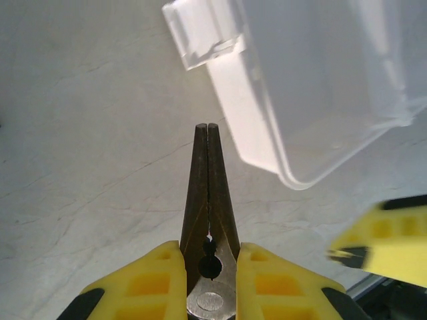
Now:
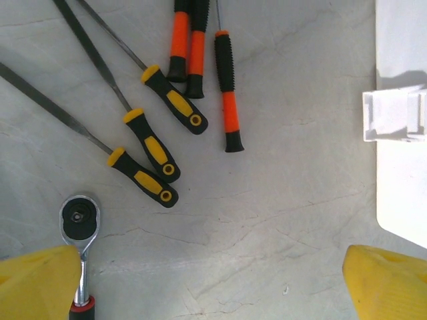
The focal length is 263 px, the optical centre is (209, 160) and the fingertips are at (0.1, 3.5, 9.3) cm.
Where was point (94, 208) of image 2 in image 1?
out of view
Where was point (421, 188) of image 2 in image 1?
[252, 109]
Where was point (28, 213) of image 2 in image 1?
out of view
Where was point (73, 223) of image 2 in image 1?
out of view
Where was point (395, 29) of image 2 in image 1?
out of view
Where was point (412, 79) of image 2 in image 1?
out of view
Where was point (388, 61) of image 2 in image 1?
out of view
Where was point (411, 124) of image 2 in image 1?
[214, 32]
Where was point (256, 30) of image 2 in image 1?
out of view
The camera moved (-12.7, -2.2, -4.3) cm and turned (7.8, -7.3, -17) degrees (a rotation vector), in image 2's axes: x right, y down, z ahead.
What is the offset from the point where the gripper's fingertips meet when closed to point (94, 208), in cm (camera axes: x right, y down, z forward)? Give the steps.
Match in image 1: out of view, so can't triangulate
Depth ≈ 18.8 cm
Right of the camera = (x - centre x) · depth / focal length = (94 - 209) · 18.8 / 263 = -8.2 cm
Down from the camera = (y - centre y) · depth / focal length = (208 - 160) · 18.8 / 263 = 3.4 cm
From the fingertips = (right, down, depth) - fingertips = (-8.2, 3.4, 18.8) - (0.1, 3.5, 9.3) = (-8.3, -0.1, 9.5) cm
Between the fingers? no
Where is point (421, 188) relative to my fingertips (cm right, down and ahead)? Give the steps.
Match in image 1: (252, 109)
Lens distortion: small
Corrected for the turn = (252, 109) rotated by (-7.8, 7.3, 17) degrees = (294, 164)
Parallax in x = 294 - 421 = -127 px
Pixels from centre = 294 - 209 = 85 px
Depth = (focal length · move right - pixels from centre · move ahead) / parallax = (263 · (-12.7) - 85 · (-4.3)) / (-127) = (-3340.1 - (-365.5)) / (-127) = -2974.6 / (-127) = 23.4 cm
Right of the camera ≈ 19.2 cm
Down from the camera ≈ 2.5 cm
From the fingertips = (right, down, depth) - fingertips = (19.2, 2.5, 23.4) - (0.1, 3.5, 9.3) = (19.1, -1.0, 14.1) cm
Between the fingers? no
